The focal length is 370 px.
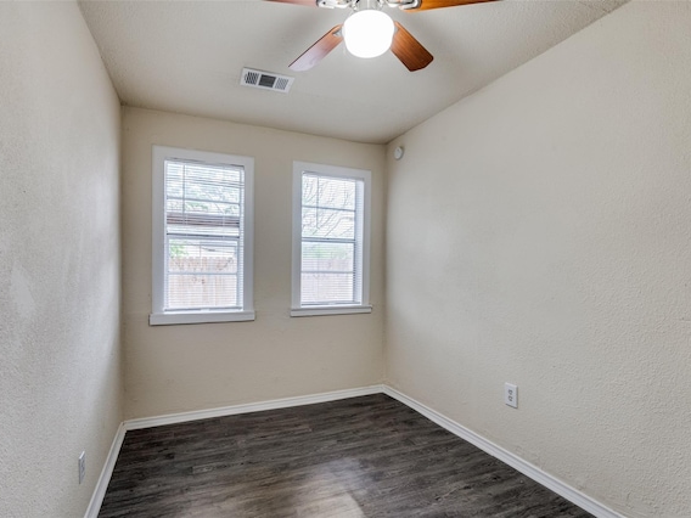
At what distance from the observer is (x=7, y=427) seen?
102 cm

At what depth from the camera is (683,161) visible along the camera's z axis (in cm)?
154

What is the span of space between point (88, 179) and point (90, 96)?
42cm

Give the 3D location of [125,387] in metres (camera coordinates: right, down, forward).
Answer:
(-1.66, 0.97, 2.84)

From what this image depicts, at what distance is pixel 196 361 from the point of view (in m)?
3.02

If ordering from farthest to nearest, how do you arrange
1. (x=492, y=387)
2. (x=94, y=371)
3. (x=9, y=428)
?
(x=492, y=387), (x=94, y=371), (x=9, y=428)

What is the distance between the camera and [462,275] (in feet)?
8.91

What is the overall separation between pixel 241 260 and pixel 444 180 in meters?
1.80

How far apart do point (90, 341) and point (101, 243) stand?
1.86 feet

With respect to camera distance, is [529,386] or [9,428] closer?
[9,428]

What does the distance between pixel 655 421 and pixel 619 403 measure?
146 mm

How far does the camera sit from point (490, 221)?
8.14ft

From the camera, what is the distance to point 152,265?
291 centimetres

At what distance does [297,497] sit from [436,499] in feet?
2.45

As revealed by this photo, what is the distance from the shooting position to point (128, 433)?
8.99 ft

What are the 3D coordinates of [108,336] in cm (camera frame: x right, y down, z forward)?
(-146, 48, 232)

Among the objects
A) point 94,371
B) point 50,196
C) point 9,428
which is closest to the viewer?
point 9,428

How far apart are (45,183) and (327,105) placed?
196 centimetres

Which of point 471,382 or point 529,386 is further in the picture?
point 471,382

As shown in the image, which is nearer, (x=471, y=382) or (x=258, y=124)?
(x=471, y=382)

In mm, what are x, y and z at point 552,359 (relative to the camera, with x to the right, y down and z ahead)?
(1160, 561, 2061)

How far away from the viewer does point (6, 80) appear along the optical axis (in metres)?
1.02

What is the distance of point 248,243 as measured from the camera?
3178mm
